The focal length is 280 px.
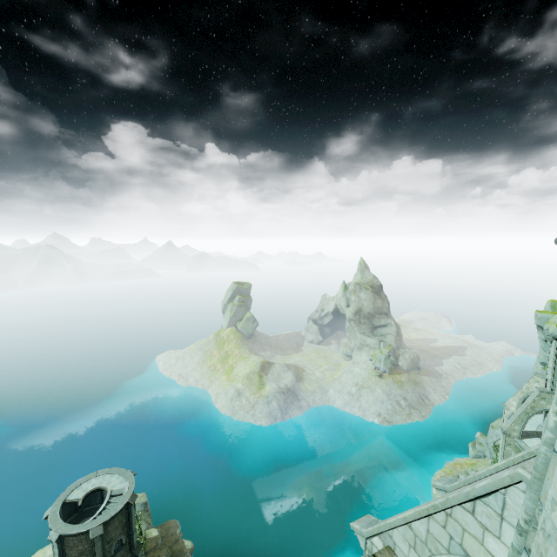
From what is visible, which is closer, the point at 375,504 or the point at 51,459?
the point at 375,504

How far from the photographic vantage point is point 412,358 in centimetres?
7338

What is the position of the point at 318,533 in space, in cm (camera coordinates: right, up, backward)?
(614, -3945, -4316)

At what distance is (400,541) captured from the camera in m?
8.02

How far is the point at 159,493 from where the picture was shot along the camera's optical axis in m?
49.5

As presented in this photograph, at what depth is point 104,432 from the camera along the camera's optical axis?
66.4 meters

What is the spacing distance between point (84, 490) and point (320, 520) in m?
37.5

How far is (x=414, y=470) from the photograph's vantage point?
49.2m

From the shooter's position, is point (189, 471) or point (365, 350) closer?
point (189, 471)

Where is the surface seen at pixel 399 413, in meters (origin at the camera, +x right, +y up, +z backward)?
(26.56, -29.82, -61.38)

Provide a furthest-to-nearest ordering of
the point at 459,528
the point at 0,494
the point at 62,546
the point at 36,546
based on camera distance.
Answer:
the point at 0,494
the point at 36,546
the point at 62,546
the point at 459,528

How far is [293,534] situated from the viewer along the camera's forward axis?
141ft

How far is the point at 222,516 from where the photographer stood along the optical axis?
157ft

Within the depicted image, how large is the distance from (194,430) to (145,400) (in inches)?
792

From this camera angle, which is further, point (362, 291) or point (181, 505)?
point (362, 291)

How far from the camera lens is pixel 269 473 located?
5219 centimetres

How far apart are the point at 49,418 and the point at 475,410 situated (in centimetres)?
10780

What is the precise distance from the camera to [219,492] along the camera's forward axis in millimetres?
50812

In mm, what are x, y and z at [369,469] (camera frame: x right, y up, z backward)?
(17267, -36269, -52875)

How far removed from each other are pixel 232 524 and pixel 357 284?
59590mm

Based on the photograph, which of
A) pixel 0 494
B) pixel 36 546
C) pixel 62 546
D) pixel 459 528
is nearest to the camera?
pixel 459 528

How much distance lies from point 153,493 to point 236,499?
15.3 meters

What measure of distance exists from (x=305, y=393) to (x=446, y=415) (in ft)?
106
